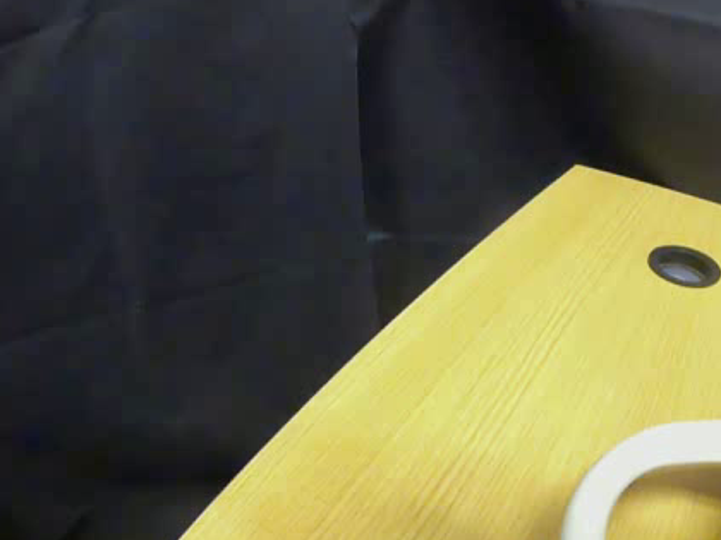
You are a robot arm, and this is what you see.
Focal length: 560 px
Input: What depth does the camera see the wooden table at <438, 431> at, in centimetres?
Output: 22.5 cm.
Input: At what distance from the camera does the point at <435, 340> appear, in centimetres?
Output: 28.2 cm.
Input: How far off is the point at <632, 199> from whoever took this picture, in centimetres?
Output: 43.5 cm.
